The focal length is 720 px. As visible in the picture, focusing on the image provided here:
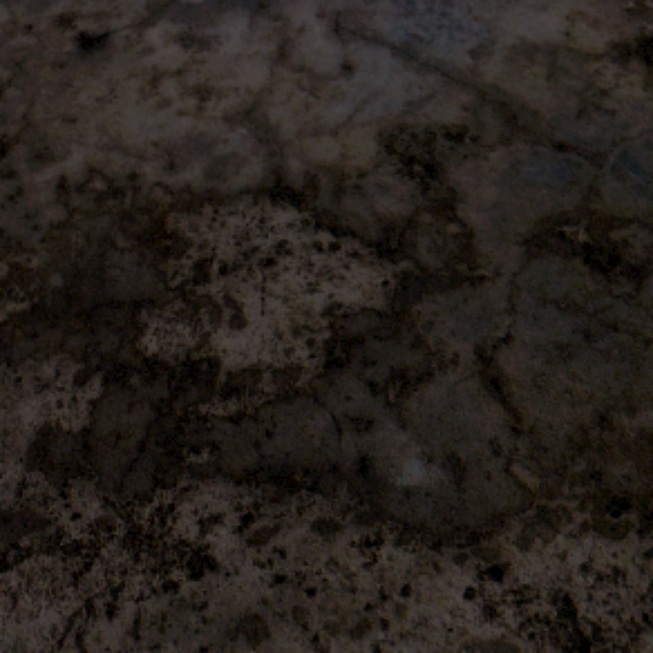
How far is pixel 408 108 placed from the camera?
95.8 inches

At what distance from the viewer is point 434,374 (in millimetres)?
1971

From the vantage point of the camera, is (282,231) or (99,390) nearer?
(99,390)

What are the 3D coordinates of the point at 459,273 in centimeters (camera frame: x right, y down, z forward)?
(36, -15, 213)

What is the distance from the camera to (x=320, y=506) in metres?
1.78

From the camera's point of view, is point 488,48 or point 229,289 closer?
point 229,289

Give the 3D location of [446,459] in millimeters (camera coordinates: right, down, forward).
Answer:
(280, 327, 1862)

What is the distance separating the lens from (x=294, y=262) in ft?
6.94

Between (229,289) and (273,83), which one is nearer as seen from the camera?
(229,289)

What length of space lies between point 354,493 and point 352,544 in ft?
0.41

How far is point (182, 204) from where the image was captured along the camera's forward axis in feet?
7.21

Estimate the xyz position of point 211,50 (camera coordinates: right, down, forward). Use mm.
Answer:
(-427, -1004, 2536)

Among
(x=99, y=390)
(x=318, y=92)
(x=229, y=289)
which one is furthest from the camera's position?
(x=318, y=92)

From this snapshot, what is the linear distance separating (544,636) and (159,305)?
1.25m

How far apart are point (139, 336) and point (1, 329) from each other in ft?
1.35

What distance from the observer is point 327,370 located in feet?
6.42

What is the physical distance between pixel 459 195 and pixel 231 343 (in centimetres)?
85

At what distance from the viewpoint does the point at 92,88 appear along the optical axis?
2.42 metres

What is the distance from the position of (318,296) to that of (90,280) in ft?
2.22

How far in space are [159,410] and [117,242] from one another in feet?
1.89

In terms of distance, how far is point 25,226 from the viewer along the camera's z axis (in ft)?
6.97

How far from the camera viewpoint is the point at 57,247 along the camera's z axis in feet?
6.87

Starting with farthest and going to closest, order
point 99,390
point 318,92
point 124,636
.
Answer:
point 318,92 → point 99,390 → point 124,636
